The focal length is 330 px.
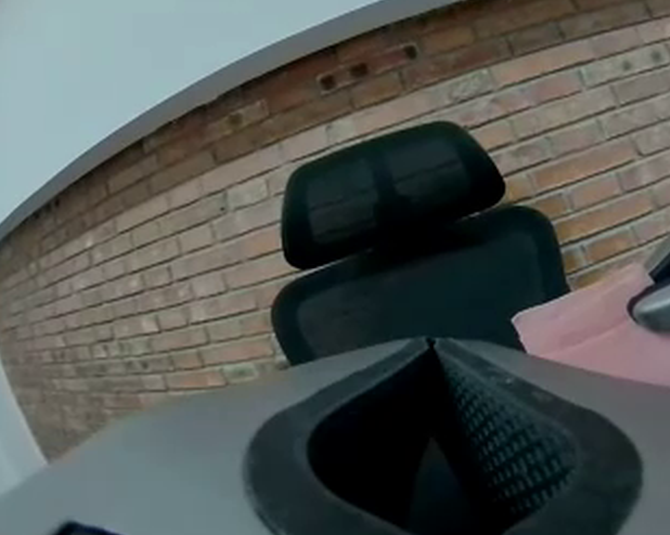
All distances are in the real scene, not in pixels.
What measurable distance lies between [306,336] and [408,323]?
0.18 m

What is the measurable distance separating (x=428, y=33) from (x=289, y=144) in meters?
0.41

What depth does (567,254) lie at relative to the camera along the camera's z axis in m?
0.58

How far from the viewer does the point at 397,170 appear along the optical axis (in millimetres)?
512

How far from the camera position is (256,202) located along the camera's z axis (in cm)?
79.2

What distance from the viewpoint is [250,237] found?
2.681 feet

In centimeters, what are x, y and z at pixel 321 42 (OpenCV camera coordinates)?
(-5.0, -45.7, 58.3)

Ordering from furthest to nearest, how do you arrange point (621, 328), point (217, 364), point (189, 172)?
1. point (217, 364)
2. point (189, 172)
3. point (621, 328)

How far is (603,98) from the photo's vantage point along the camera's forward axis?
1.534 feet

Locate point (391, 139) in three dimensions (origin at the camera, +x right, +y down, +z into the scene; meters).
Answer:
(0.091, -0.219, 0.528)

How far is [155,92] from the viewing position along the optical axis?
0.67 meters

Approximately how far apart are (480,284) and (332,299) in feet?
0.87

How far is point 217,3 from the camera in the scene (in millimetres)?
575

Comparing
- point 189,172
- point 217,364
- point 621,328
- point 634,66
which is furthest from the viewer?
point 217,364

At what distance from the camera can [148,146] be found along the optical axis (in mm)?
886

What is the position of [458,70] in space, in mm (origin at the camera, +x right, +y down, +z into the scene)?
(247, -412, 565)

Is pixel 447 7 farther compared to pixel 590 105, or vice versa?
pixel 447 7

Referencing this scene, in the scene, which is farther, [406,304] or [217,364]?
[217,364]

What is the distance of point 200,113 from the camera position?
31.64 inches

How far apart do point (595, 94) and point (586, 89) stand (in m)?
0.02

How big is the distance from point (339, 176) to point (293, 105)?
303 mm

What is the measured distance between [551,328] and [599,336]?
3.3cm
